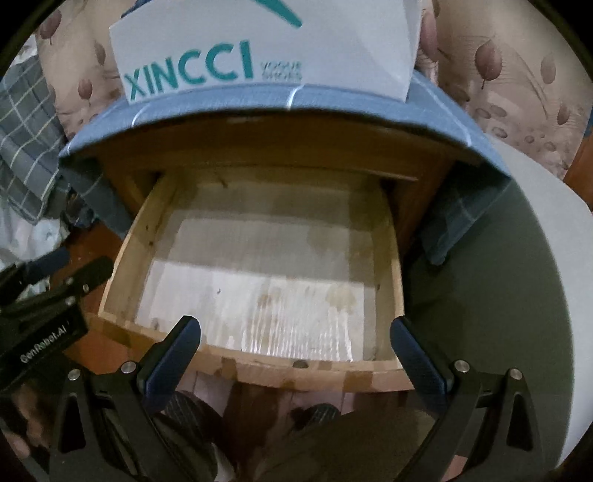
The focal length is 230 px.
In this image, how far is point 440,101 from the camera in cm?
14.8

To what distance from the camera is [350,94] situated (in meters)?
0.125

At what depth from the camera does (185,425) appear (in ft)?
1.002

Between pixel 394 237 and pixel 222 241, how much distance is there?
0.242 meters

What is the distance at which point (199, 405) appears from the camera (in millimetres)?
399

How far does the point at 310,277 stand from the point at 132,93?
32.6 centimetres

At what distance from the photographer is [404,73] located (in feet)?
0.371

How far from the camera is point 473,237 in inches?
9.34

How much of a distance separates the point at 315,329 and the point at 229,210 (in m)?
0.232

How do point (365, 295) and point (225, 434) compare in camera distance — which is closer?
point (365, 295)

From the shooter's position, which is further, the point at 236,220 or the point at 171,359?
the point at 236,220

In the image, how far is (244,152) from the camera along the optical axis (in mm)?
206

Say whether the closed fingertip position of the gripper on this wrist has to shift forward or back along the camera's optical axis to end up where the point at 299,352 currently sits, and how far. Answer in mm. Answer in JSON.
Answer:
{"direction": "forward", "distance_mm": 124}

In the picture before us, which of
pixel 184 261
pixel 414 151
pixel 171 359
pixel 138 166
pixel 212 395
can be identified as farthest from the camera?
pixel 212 395

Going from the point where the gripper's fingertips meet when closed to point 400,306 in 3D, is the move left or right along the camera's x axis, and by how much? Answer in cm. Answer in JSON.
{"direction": "right", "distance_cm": 10.6}

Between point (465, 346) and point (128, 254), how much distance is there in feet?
1.567

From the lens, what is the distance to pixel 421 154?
17.8cm

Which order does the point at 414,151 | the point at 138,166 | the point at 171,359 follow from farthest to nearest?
the point at 138,166 > the point at 414,151 > the point at 171,359

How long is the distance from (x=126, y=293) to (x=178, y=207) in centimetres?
18.3

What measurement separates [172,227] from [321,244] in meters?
0.250

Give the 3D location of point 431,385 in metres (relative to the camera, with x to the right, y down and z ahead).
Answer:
(0.047, 0.046, 0.059)

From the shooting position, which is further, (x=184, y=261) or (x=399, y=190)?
(x=184, y=261)

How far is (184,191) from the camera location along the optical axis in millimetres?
389

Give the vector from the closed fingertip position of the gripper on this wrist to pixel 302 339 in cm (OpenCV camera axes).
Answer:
(0.7, 7.0, 13.2)

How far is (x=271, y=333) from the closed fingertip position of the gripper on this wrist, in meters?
0.154

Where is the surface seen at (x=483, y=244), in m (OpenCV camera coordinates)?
(0.236, -0.009, 0.216)

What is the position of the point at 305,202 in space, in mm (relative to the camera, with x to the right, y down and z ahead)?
(16, -82, 371)
